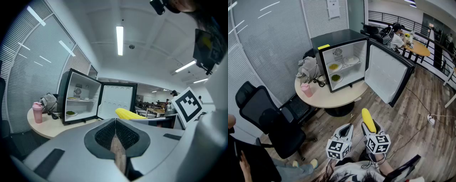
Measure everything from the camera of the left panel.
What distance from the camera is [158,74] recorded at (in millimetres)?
2671

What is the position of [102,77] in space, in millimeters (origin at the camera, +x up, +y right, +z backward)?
(814, -686, -3115)

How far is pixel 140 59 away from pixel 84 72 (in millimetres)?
3180

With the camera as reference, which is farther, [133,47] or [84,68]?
[84,68]

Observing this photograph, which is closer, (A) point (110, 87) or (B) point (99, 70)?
(A) point (110, 87)

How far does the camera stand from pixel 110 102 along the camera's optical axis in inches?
22.82

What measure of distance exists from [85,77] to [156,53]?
137.26 inches

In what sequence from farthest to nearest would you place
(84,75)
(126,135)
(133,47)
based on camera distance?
(133,47), (84,75), (126,135)

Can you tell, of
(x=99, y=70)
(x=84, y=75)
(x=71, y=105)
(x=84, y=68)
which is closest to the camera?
(x=84, y=75)

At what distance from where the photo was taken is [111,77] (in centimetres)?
303.2

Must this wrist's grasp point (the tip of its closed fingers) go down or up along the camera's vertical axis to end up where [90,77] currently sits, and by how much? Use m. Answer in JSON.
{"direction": "up", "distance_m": 0.190}

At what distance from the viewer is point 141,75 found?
281.3cm

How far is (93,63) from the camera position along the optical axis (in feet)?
7.75

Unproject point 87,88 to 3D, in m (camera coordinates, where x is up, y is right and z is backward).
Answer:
(0.047, -0.384, -0.722)

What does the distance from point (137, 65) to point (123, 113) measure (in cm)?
341.2

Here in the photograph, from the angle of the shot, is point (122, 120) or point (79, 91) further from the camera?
point (79, 91)

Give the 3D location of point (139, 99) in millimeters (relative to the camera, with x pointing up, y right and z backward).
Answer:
(-701, 2073, -4162)

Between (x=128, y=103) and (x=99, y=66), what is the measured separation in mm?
3209

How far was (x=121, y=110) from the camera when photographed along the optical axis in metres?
0.19

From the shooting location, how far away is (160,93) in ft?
12.56

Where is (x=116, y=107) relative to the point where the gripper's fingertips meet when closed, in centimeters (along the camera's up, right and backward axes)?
(-11.9, 0.9, -43.1)

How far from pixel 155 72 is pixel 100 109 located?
366.1cm

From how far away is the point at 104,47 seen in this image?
7.824ft

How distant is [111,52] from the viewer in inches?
107.74

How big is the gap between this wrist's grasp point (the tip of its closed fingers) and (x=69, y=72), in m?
0.47

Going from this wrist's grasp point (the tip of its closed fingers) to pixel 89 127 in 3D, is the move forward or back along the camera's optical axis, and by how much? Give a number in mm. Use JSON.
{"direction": "back", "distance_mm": 43}

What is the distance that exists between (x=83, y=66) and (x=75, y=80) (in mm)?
1671
